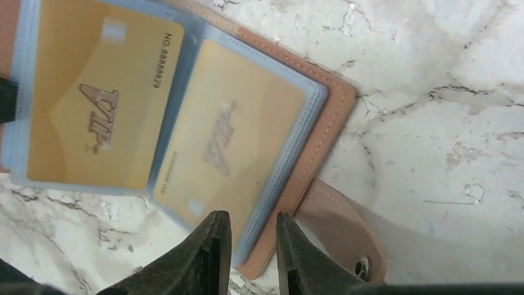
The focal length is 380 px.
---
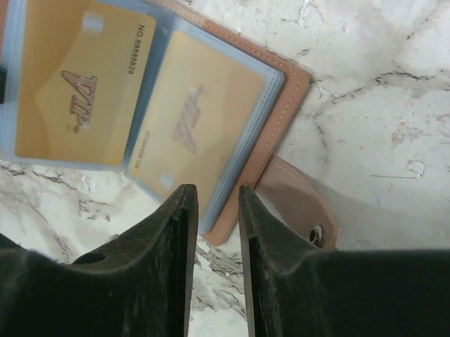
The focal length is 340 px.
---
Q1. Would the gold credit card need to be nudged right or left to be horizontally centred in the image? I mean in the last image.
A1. Right

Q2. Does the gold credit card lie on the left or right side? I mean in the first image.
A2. Left

